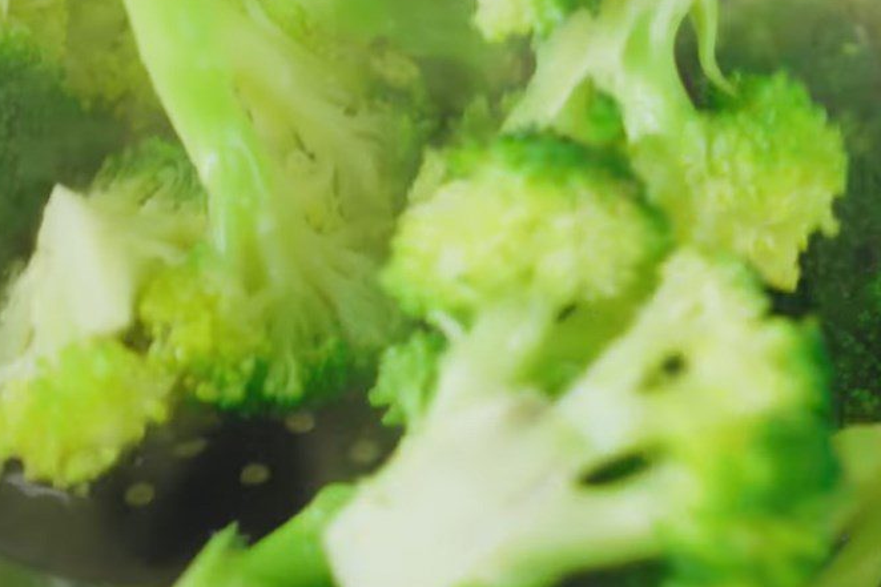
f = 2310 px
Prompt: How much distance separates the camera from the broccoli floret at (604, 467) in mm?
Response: I'd say 260 mm.

